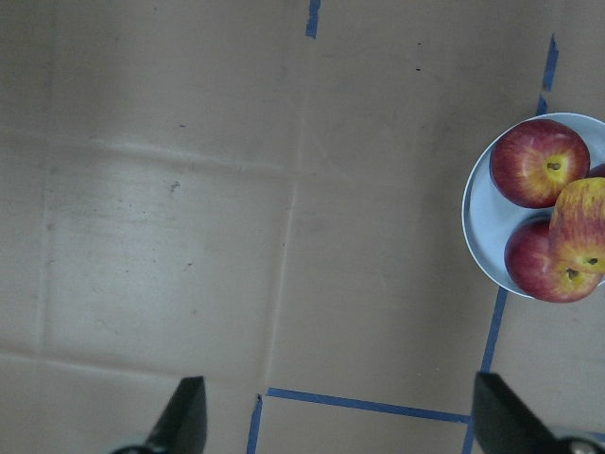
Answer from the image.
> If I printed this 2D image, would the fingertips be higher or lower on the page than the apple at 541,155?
Lower
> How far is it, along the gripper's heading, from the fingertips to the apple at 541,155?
About 221mm
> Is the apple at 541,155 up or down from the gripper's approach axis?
Up
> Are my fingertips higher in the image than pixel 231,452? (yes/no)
Yes
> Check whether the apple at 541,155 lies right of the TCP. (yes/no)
Yes
